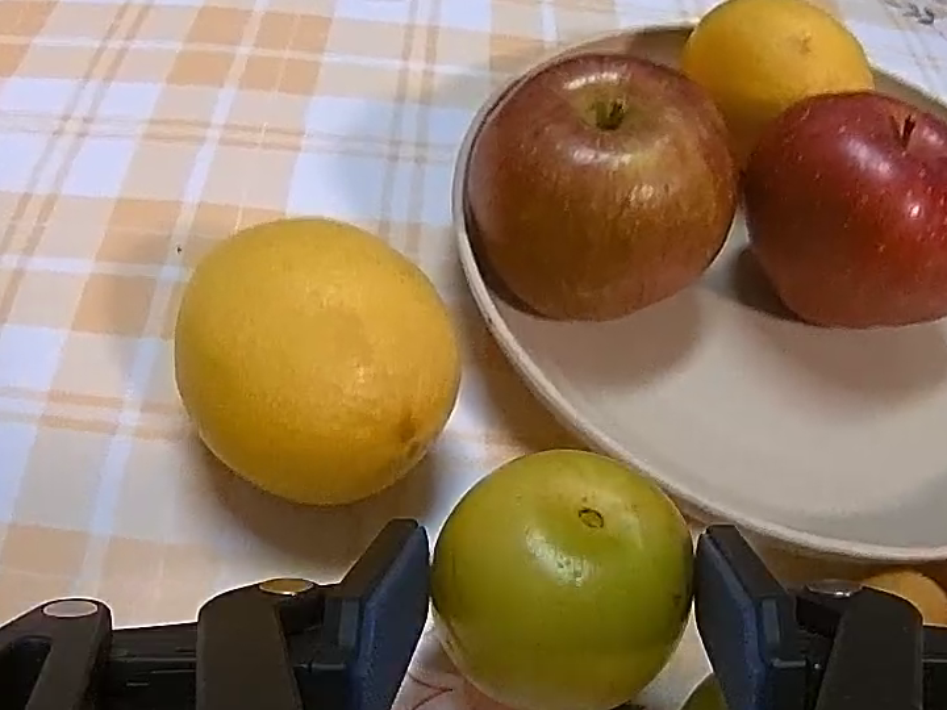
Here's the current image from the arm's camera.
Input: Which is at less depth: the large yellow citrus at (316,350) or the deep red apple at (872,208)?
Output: large yellow citrus
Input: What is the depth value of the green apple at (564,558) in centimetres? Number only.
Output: 14.1
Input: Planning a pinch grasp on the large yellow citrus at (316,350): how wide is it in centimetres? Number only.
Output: 5.8
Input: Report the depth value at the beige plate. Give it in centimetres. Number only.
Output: 24.7
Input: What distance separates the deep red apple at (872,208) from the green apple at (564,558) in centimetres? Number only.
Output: 12.7
